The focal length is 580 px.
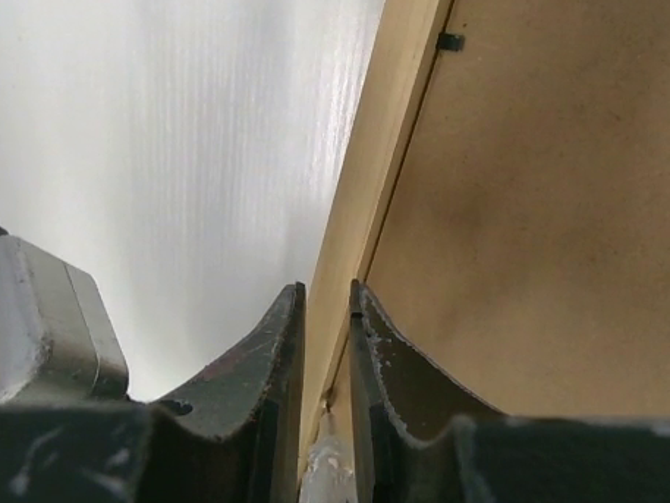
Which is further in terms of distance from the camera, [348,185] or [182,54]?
[182,54]

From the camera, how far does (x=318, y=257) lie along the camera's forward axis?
0.202 meters

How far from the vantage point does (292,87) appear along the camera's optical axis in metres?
0.190

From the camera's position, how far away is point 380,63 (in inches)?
6.45

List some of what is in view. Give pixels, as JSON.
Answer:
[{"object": "clear-handled screwdriver", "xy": [327, 494]}]

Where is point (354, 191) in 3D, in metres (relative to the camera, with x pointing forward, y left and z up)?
(0.183, -0.006, 0.019)

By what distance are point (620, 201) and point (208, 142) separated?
0.147 m

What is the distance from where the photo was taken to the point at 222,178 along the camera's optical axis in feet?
0.734

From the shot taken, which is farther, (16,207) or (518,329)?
(16,207)

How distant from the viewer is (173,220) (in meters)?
0.249

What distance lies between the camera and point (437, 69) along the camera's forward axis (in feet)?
0.523

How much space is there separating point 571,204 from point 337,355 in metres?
0.100

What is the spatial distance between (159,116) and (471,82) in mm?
135

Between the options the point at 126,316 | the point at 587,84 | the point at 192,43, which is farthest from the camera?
the point at 126,316

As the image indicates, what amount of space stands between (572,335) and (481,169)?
5.5 centimetres

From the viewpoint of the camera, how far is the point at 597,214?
150mm

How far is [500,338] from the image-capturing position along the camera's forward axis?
180 mm

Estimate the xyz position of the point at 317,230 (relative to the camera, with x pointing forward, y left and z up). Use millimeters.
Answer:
(204, 6, 7)
